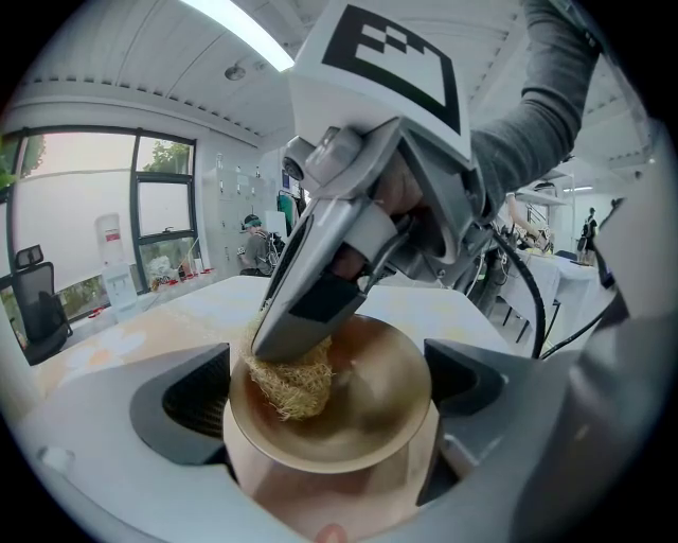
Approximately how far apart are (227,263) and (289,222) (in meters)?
1.799

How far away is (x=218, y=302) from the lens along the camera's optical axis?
0.284 meters

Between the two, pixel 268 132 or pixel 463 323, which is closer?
pixel 463 323

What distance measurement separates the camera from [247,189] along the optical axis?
209.5cm

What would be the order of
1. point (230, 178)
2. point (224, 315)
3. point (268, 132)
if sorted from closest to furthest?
point (224, 315), point (230, 178), point (268, 132)

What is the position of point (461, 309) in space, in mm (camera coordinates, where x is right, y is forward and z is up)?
(207, 218, -65)

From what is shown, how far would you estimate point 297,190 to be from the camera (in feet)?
13.447

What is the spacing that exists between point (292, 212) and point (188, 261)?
7.470 feet

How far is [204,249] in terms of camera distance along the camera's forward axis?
1974 mm

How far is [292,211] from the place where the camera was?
338.9 cm

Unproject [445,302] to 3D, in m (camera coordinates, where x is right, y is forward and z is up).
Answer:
(0.194, 0.245, -0.058)

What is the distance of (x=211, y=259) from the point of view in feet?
6.439

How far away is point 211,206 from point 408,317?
8.194ft

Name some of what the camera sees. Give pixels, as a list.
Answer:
- glossy brown bowl (374, 395)
- straw-coloured scrubber (288, 383)

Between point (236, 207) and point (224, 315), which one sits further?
point (236, 207)

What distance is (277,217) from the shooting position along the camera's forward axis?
278.9 cm

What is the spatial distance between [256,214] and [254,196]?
29.1cm

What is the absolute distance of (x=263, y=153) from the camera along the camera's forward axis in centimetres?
268.0
